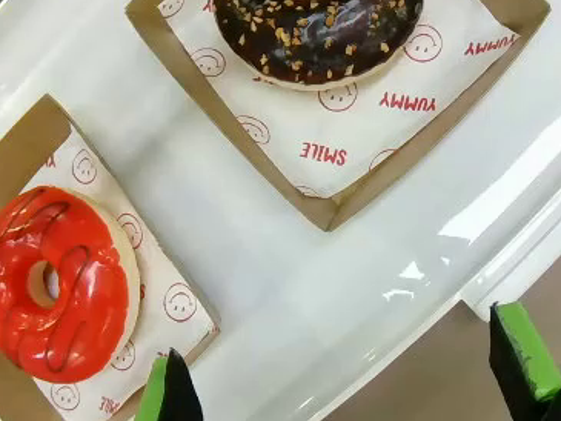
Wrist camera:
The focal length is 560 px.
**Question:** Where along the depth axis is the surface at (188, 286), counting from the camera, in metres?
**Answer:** The surface at (188, 286) sits 0.251 metres from the camera.

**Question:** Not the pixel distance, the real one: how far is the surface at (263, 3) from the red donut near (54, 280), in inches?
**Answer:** The Euclidean distance from the surface at (263, 3) to the red donut near (54, 280) measures 6.5 inches.

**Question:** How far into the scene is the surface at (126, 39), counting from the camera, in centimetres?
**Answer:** From the viewpoint of this photo, the surface at (126, 39) is 27.0 centimetres away.

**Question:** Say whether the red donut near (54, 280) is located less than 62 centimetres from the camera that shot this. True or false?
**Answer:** True.

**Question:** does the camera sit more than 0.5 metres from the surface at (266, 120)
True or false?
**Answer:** False.

